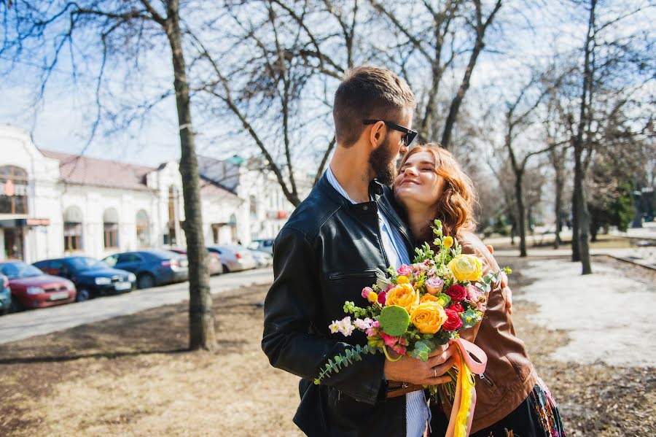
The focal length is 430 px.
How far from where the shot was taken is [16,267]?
45.3ft

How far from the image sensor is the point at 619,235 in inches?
1323

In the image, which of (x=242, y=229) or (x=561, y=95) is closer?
(x=561, y=95)

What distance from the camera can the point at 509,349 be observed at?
6.34ft

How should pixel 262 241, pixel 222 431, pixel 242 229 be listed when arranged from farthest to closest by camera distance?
1. pixel 242 229
2. pixel 262 241
3. pixel 222 431

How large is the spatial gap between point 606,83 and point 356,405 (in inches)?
411

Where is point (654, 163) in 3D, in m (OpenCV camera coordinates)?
(10.81, -1.83, 14.09)

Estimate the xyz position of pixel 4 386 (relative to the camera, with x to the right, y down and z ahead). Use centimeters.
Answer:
(-422, 218, 555)

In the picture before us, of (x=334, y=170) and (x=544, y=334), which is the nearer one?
(x=334, y=170)

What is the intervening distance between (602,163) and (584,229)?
4.74m

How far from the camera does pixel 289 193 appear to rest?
29.5ft

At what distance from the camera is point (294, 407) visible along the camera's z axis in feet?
15.3

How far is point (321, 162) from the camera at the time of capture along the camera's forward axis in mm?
8961

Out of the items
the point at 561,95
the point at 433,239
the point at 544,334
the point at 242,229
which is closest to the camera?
the point at 433,239

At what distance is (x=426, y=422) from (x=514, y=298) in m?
9.50

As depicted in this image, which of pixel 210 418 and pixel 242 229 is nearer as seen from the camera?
pixel 210 418

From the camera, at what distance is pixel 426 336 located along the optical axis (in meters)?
1.43

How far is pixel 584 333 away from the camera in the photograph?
6480mm

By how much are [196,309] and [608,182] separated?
81.6ft

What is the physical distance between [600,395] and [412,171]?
3.51m

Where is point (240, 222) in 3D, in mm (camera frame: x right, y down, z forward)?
(-9161, 380, 44438)

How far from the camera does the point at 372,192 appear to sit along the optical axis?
194 centimetres

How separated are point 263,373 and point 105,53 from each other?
5.60 metres
